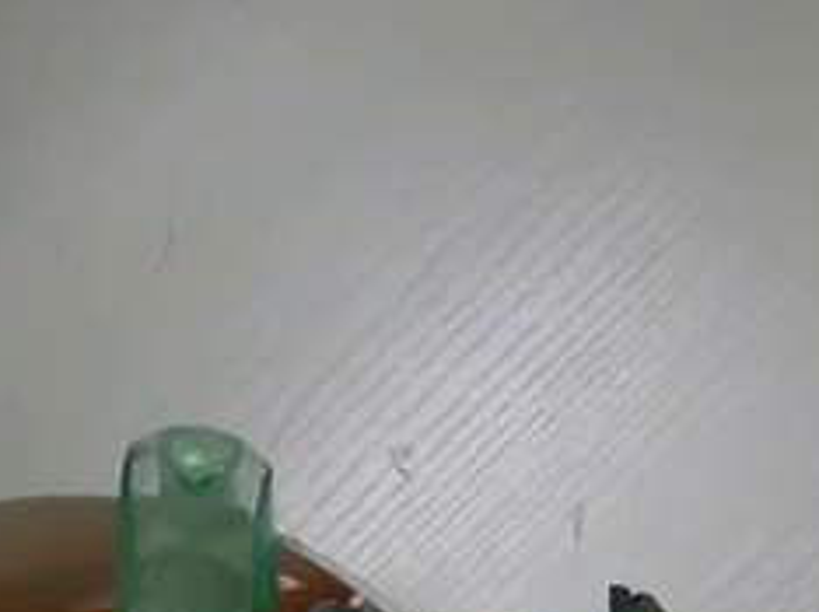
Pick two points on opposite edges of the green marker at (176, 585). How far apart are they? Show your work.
Actual size ≈ 2.2 cm
Endpoints: (117, 585), (274, 585)
Size in the image = 274 − 117 = 157 px
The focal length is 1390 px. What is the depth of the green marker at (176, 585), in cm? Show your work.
Depth = focal length × actual size ÷ size in the image = 1390 × 2.2 ÷ 157 = 19.5 cm
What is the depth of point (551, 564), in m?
0.304
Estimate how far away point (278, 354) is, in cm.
31.2
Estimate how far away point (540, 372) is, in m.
0.312
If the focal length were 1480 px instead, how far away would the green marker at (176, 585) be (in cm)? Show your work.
Depth = focal length × actual size ÷ size in the image = 1480 × 2.2 ÷ 157 = 20.7 cm
